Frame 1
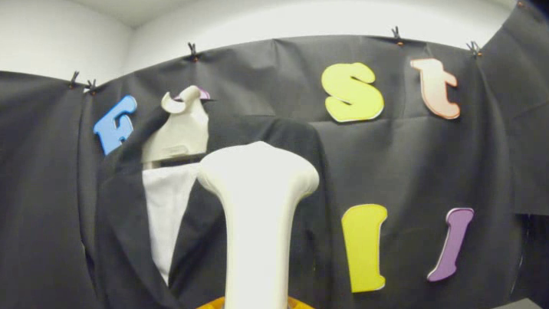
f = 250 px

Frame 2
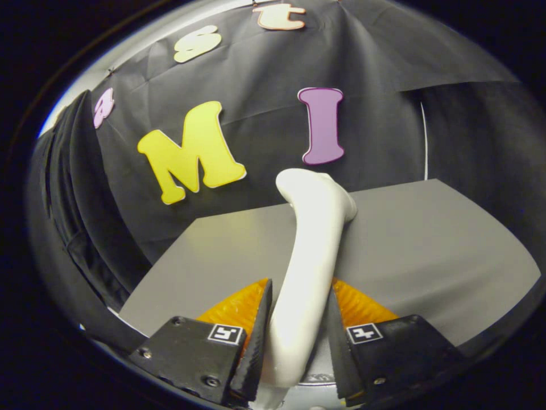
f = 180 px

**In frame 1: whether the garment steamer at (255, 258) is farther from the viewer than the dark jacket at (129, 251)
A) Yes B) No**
B)

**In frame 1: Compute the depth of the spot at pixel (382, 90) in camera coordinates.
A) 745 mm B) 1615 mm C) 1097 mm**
A)

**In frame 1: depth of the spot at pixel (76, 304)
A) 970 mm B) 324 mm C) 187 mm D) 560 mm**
D)

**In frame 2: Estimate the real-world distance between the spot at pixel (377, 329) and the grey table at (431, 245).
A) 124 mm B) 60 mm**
A)

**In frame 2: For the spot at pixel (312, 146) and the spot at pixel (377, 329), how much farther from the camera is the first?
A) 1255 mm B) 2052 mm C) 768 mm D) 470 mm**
D)

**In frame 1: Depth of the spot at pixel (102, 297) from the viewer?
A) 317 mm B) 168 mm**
A)

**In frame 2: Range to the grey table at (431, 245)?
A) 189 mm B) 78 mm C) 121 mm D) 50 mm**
C)

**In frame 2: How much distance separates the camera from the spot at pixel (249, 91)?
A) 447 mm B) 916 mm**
A)

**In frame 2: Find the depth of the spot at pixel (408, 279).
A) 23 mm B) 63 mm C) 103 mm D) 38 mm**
C)

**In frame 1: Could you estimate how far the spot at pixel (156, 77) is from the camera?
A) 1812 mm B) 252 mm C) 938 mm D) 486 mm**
C)

